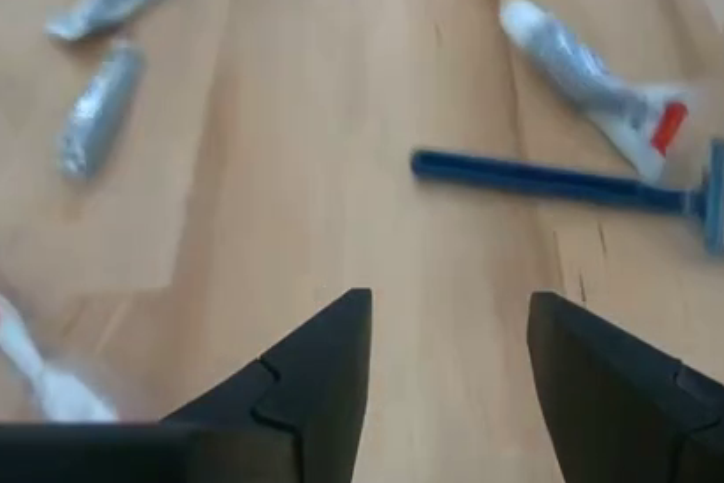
Operator: Which way should the camera pan to push the tube at [589, 69] further from the centre of the view, left or right?
Robot: Left.
Operator: If a wipe transition reveals the image starting from the right edge, is the gripper revealed after or before the blue razor at [571, 182]?
Robot: After.
Operator: In standard image coordinates, where y grows downward, which of the tube at [589, 69] or the blue razor at [571, 182] has the smaller y value?
Robot: The tube.
Operator: Moving the blue razor at [571, 182] which way, left or right, would make it more off-centre in the picture?
Robot: Right.
Operator: A person stands in front of the camera, facing it. Which of their hands, right or left, is farther from the tube at [589, 69]?
Robot: Right.
